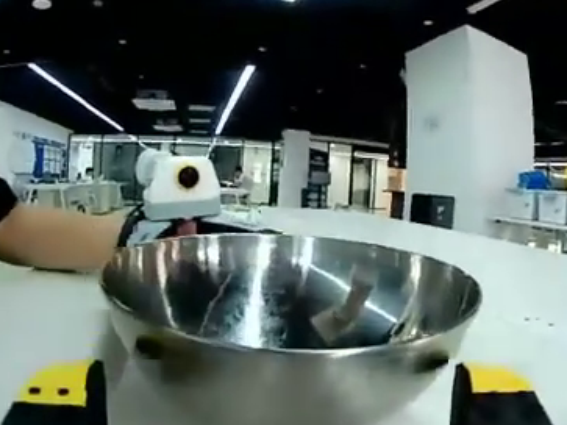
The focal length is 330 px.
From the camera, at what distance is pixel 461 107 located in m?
2.582

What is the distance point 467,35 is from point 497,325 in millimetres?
3146

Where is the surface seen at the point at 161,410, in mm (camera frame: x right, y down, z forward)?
(-71, 116, 158)

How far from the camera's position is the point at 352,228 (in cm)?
108.1

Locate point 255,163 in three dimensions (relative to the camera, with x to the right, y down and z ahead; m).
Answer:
(-0.537, -0.946, 6.268)

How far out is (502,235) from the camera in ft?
7.812

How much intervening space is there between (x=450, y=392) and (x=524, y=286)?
360 mm

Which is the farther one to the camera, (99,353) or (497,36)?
(497,36)

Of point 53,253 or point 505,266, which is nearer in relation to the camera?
point 53,253

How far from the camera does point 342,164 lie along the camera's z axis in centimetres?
596.3

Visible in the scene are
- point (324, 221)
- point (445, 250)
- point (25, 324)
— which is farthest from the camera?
point (324, 221)

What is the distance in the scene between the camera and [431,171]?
117.62 inches

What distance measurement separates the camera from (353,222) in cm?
124.5

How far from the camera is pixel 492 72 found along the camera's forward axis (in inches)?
97.20

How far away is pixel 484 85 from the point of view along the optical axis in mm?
2442

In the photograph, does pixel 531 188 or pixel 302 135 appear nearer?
pixel 531 188

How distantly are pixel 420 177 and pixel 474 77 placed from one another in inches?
45.82

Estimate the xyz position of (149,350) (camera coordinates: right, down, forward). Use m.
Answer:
(-0.043, 0.044, 0.092)

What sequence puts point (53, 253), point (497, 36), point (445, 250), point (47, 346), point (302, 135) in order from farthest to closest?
point (302, 135)
point (497, 36)
point (445, 250)
point (53, 253)
point (47, 346)

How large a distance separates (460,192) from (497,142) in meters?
0.612

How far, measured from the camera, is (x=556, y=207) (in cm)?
170.5

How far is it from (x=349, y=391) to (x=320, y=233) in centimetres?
86.5

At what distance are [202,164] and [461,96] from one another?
9.840 ft
